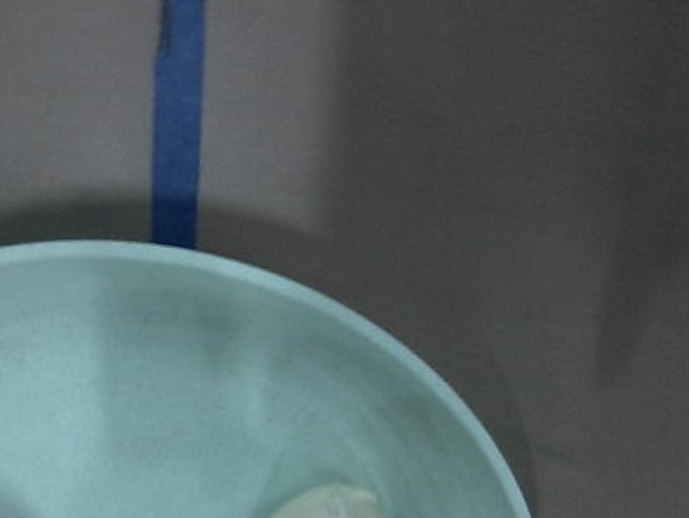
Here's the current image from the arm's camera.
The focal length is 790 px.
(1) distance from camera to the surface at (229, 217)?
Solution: 7.0 in
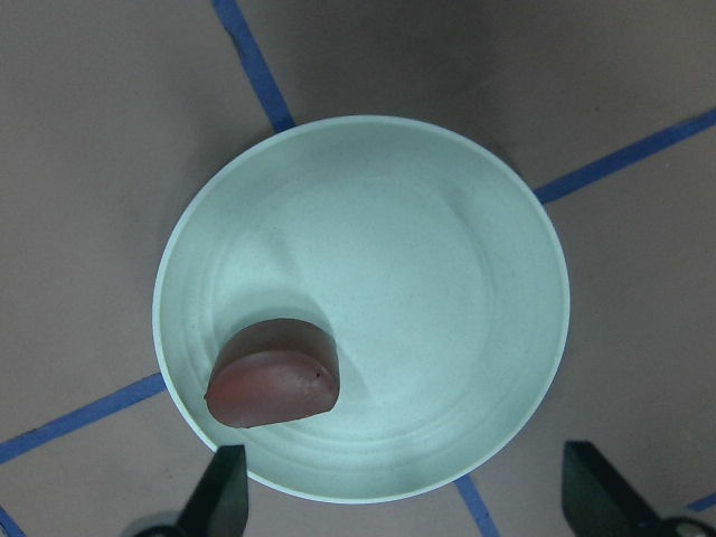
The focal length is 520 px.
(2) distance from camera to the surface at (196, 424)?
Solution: 9.9 in
